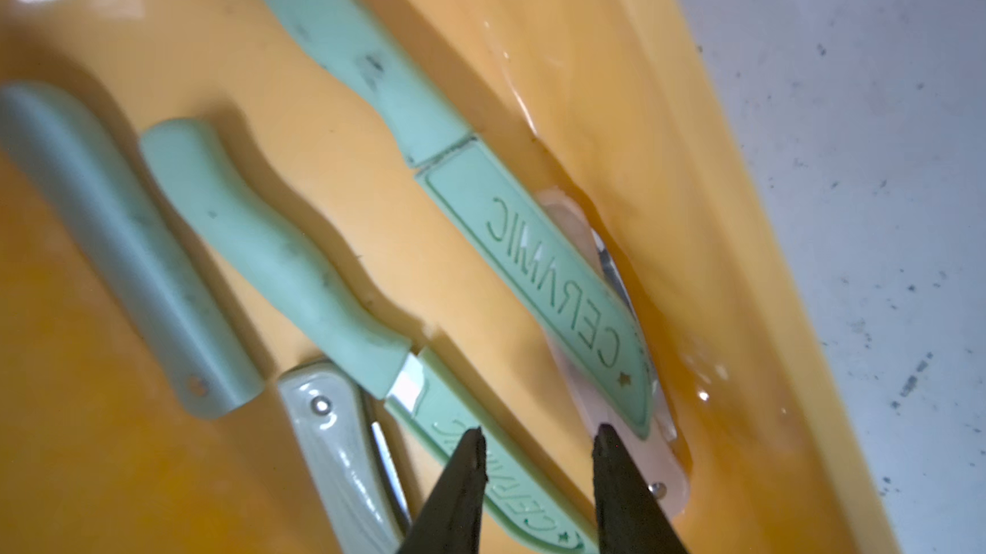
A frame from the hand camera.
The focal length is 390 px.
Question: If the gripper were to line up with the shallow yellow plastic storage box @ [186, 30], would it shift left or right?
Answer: left

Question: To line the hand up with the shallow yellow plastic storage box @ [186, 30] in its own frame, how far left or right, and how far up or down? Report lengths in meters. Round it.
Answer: left 0.09 meters and up 0.09 meters

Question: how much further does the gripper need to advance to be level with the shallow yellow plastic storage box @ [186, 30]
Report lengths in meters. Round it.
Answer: 0.05 meters

